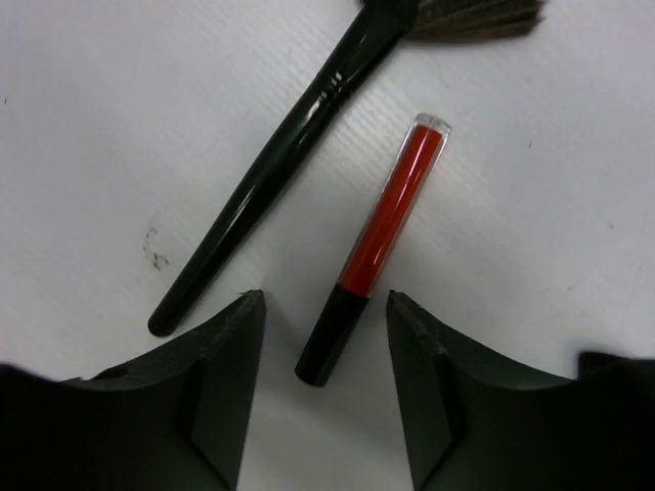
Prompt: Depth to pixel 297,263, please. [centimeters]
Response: about 15.2 centimeters

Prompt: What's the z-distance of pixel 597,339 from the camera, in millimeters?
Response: about 148 millimeters

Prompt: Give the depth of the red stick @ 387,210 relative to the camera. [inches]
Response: about 5.5 inches

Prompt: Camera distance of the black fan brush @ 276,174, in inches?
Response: about 5.5 inches

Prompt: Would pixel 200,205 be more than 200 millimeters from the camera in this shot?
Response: no

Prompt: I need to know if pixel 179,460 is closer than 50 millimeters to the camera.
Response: no

